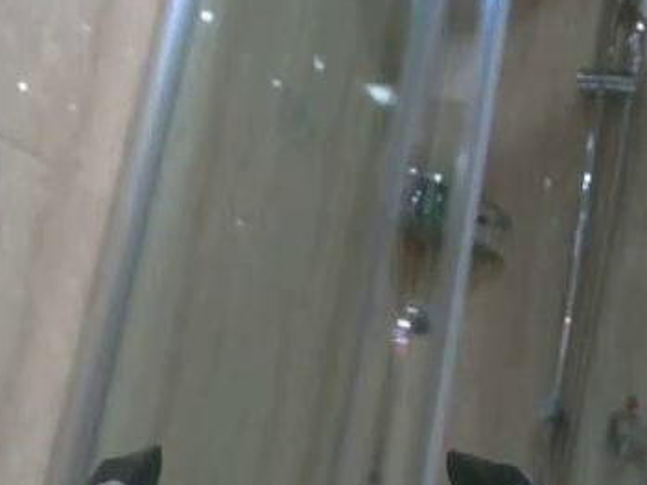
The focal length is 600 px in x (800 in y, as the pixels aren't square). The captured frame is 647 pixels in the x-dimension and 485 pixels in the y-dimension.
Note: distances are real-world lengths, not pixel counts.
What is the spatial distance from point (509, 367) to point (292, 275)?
84.6 cm

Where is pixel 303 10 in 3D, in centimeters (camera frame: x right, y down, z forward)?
(-2.7, -20.3, 71.5)

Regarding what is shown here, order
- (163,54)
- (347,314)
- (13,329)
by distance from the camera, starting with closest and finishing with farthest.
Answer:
(347,314) → (13,329) → (163,54)

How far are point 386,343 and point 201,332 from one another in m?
0.232

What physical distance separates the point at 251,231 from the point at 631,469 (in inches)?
35.00

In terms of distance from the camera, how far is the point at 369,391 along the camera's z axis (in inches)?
21.60

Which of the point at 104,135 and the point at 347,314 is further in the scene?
the point at 104,135

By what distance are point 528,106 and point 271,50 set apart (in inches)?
35.23

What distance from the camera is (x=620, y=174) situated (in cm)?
129.4

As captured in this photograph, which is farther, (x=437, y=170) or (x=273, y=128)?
(x=273, y=128)

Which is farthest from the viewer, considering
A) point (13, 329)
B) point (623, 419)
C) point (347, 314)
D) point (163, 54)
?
point (623, 419)

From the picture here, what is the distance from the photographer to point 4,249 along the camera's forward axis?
0.661m

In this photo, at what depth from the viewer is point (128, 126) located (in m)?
0.788

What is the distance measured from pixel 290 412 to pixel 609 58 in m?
1.067

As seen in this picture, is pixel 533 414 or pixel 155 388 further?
pixel 533 414

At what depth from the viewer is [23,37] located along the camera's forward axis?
2.183 ft

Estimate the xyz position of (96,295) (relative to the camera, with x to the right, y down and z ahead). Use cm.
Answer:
(-29.3, 5.2, 75.4)

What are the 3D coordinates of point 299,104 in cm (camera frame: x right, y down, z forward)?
(-3.0, -11.5, 68.3)

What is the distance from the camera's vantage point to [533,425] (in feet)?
4.191

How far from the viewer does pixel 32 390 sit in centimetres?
69.7

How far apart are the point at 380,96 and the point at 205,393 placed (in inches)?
11.89

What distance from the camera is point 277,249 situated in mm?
648

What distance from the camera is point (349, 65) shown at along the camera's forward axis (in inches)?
25.89
